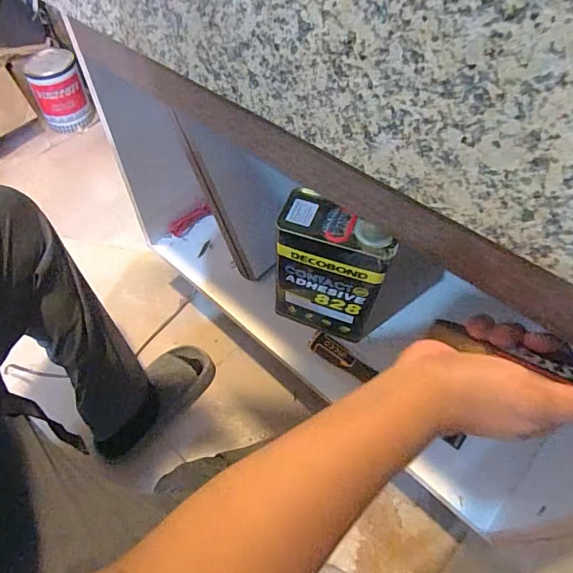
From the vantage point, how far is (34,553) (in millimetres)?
302

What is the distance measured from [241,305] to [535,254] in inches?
24.00

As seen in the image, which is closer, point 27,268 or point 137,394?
point 27,268

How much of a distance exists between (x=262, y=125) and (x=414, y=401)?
0.269 metres

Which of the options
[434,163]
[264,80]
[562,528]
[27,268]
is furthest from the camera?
[27,268]

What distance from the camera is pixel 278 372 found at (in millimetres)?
897

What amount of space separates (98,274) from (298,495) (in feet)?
3.089

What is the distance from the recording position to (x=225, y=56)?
12.77 inches

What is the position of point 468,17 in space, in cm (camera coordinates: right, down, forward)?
(8.0, -12.1, 20.5)

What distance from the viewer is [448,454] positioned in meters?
0.664

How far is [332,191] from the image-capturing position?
1.285 feet

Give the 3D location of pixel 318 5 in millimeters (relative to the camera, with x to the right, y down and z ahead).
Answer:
(16, -160, 249)

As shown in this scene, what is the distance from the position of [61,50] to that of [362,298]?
1299 millimetres

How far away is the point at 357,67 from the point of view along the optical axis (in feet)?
0.843

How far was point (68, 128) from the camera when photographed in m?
1.375

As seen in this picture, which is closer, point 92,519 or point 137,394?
point 92,519

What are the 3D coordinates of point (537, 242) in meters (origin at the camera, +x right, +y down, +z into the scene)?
(0.135, -0.024, 0.255)

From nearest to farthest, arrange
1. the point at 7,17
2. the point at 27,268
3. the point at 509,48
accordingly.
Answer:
the point at 509,48
the point at 27,268
the point at 7,17

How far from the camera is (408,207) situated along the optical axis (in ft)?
1.136

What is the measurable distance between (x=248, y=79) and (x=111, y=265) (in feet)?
2.812

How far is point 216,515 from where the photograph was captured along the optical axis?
0.266 metres

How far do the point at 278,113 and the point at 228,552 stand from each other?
300 millimetres

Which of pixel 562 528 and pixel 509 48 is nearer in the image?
pixel 509 48
